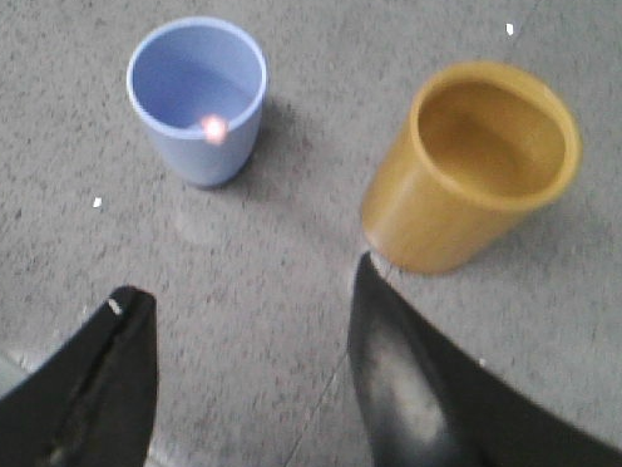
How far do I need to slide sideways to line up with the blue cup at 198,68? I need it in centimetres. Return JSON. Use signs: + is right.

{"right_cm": -3.0}

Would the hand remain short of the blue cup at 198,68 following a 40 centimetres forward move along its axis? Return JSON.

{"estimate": false}

